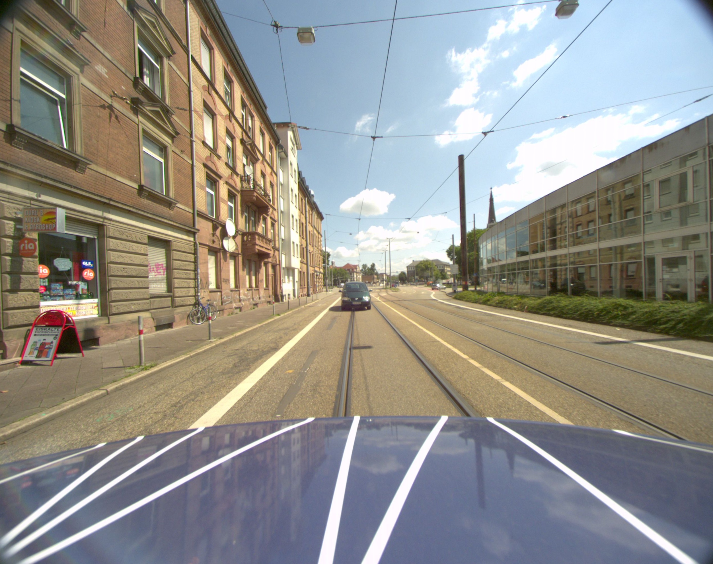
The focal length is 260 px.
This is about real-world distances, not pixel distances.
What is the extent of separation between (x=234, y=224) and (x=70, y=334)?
1080 centimetres

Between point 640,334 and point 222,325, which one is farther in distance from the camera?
point 222,325

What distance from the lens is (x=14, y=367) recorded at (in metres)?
5.04

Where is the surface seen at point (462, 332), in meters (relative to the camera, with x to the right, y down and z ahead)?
(3.30, 1.57, 7.98)

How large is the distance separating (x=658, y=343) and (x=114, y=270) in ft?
47.1

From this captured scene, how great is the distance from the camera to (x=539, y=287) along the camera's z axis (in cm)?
1988

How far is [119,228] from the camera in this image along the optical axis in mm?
7683

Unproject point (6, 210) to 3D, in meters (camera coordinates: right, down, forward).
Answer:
(-7.02, -1.44, 5.25)

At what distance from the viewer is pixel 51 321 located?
554cm

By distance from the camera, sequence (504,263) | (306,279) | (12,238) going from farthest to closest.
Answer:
(306,279), (504,263), (12,238)

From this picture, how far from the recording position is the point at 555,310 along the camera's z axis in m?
10.5

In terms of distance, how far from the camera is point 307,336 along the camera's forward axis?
8.76m

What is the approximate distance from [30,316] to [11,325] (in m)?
0.37

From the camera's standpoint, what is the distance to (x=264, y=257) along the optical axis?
1879 centimetres

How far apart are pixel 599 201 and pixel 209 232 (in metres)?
20.0

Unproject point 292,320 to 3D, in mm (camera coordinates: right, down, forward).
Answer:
(-3211, 1930, 13018)

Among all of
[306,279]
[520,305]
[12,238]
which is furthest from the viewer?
[306,279]

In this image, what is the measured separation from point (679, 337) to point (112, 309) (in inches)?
582

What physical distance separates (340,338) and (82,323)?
6.82 m

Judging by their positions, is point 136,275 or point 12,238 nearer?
point 12,238

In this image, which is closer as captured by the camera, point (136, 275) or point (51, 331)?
point (51, 331)

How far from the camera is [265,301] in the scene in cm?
1947

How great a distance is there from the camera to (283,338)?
337 inches
